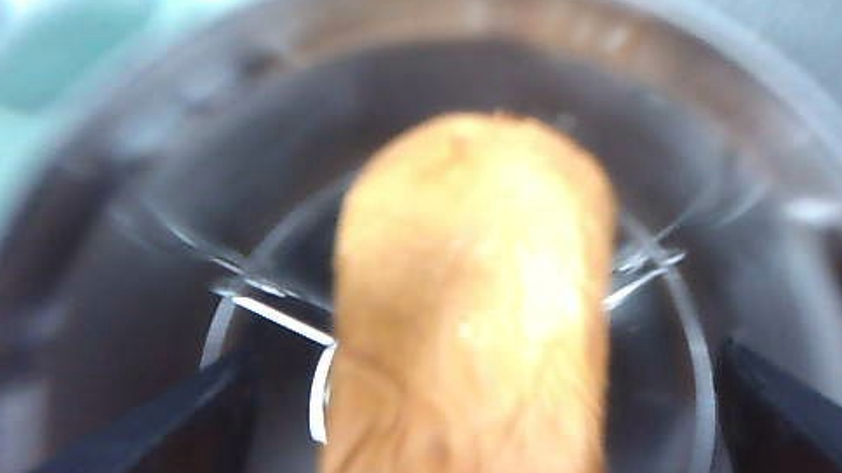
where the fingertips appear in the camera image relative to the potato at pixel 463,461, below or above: Above.
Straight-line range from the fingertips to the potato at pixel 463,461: 1.4 centimeters.
